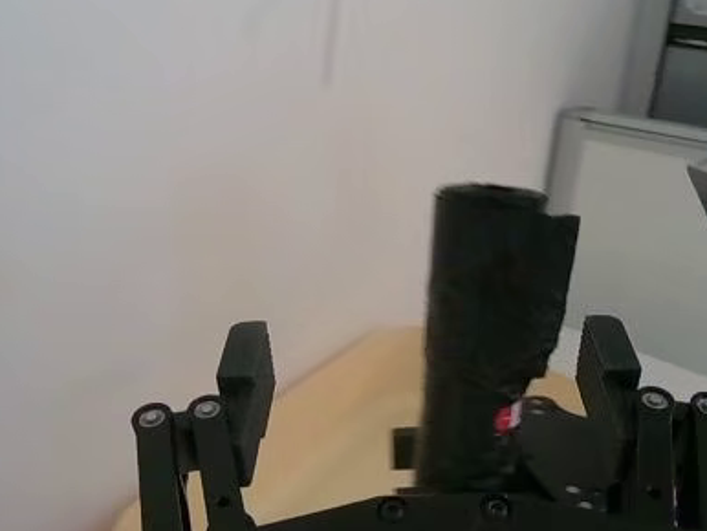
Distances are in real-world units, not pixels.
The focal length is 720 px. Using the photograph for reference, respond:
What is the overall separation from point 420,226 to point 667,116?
53.3cm

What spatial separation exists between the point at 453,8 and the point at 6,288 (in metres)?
0.404

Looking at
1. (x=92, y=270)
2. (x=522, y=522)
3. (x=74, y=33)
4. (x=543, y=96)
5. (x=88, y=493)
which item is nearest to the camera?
(x=522, y=522)

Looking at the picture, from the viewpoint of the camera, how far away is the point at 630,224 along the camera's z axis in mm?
829

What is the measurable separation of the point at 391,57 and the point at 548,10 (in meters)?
0.277

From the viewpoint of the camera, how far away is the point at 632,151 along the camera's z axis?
0.808 metres

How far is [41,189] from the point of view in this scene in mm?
350

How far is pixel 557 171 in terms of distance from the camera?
86.8cm

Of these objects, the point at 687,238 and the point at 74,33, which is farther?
the point at 687,238

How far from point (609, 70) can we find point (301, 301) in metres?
0.621

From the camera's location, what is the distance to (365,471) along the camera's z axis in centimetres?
62.2

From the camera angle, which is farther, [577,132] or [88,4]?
[577,132]

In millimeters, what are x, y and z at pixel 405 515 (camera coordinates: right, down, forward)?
(9, 44, 126)

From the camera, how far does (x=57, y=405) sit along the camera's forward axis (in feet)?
1.309

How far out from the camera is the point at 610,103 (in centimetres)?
100.8

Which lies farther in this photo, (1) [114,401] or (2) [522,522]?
(1) [114,401]

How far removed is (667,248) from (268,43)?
57.1 cm

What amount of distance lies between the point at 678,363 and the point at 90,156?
72.3 cm

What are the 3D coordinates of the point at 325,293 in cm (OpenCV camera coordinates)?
(-2.2, 2.3, 57.8)

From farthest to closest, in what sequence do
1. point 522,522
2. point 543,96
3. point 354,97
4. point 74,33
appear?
point 543,96 > point 354,97 > point 74,33 > point 522,522

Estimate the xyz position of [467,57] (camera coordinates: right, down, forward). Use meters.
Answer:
(0.101, -0.183, 0.631)

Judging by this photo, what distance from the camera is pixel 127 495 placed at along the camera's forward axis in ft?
1.521

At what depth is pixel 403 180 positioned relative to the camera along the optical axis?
0.615 metres
